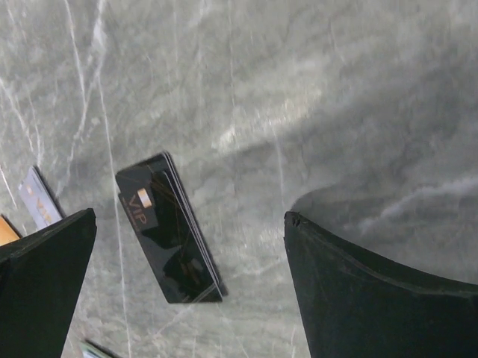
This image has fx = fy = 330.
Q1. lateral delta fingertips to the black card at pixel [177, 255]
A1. Estimate: 0.9 cm left.

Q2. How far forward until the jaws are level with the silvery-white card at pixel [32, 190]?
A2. It's 10.6 cm.

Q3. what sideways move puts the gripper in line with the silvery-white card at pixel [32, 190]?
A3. That's 15.4 cm left.

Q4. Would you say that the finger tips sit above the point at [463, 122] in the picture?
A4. No.

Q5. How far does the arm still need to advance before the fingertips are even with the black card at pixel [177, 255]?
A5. The black card at pixel [177, 255] is 1.4 cm ahead.

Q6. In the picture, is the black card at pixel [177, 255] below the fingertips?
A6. Yes.

